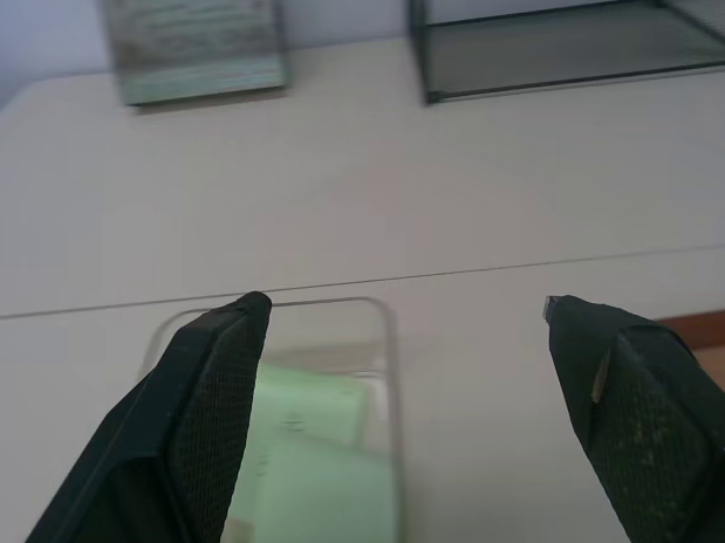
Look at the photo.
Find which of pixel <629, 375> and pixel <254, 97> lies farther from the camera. pixel <254, 97>
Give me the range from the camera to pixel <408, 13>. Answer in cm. 54.7
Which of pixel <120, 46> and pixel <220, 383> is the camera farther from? pixel <120, 46>
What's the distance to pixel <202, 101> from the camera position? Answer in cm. 51.3
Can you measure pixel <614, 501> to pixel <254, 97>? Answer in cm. 51.2
